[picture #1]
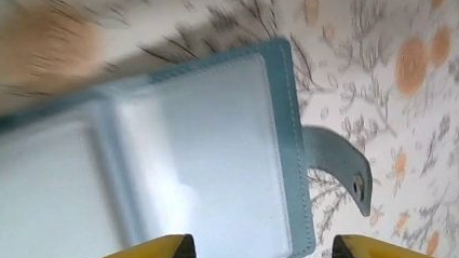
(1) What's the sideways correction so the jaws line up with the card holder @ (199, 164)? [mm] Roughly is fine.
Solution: 25 millimeters to the left
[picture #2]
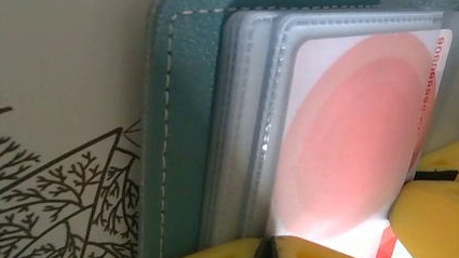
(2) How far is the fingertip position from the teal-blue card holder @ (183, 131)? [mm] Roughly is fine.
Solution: 38 millimeters
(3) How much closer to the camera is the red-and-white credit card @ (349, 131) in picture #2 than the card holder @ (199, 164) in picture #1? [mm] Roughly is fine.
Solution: 74 millimeters
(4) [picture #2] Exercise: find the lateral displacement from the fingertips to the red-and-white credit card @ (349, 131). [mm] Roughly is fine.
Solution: 19 millimeters to the right
